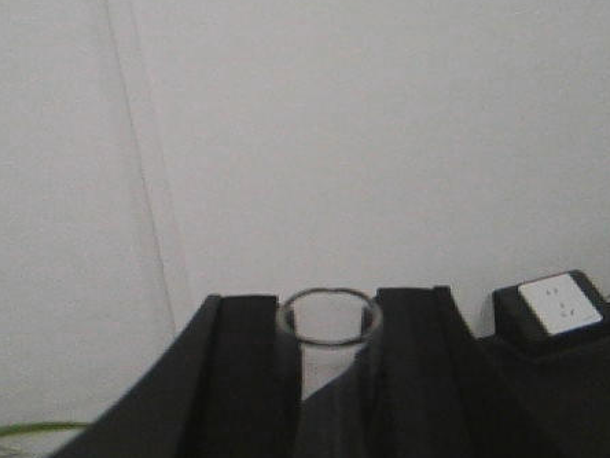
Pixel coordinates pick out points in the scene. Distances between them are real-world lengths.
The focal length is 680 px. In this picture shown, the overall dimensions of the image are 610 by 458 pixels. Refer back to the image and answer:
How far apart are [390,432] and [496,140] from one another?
0.90 meters

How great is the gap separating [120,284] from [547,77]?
25.05 inches

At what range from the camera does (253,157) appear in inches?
33.13

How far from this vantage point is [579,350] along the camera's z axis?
0.94 m

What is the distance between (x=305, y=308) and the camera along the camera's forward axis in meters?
0.11

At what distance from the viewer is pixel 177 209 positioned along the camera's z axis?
2.731 feet

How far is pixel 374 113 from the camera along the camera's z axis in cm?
87.3

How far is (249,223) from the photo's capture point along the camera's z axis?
863 mm

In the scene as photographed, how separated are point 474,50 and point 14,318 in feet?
2.18

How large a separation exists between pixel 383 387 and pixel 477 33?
86.8cm

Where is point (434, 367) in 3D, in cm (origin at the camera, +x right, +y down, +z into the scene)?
(1.8, 2.0, 9.7)

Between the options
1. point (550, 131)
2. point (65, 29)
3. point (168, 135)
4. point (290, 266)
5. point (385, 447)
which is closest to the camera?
point (385, 447)

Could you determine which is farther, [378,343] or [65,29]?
[65,29]

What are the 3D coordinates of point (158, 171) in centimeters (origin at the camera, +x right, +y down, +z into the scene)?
(-17.4, -6.9, 81.2)

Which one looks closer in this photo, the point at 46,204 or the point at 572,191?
the point at 46,204

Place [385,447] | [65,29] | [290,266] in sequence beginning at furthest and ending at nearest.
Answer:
[290,266] > [65,29] > [385,447]

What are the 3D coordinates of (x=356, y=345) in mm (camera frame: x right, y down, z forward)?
(8, 18, 108)

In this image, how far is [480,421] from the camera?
87 millimetres

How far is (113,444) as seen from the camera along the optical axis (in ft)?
0.26

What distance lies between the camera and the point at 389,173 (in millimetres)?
901

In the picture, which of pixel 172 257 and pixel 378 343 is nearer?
pixel 378 343

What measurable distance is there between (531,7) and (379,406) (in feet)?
3.01

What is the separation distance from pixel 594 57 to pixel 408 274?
41.0 centimetres
